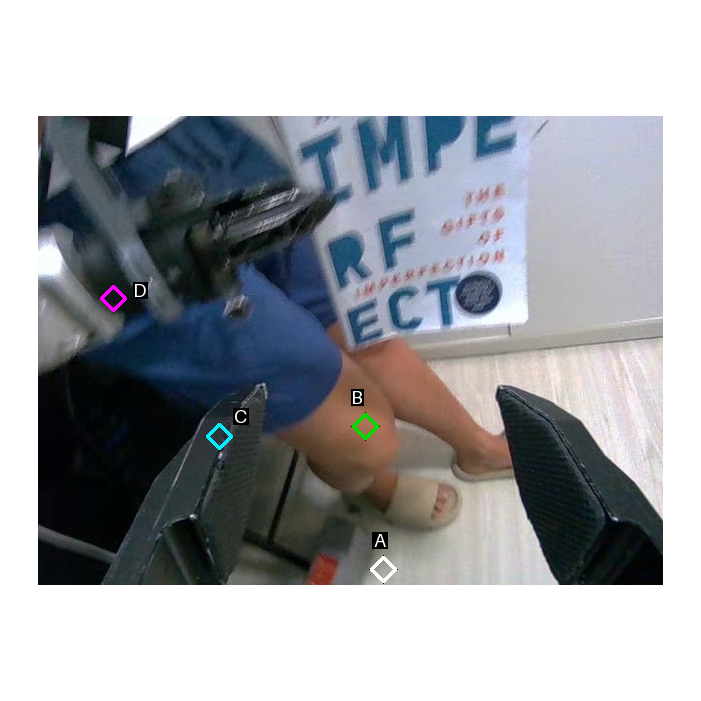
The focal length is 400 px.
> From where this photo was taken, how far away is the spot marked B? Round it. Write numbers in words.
forty-eight centimetres
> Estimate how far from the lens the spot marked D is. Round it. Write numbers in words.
nineteen centimetres
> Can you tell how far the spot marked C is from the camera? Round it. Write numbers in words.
eight centimetres
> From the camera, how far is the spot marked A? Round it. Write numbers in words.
seventy-nine centimetres
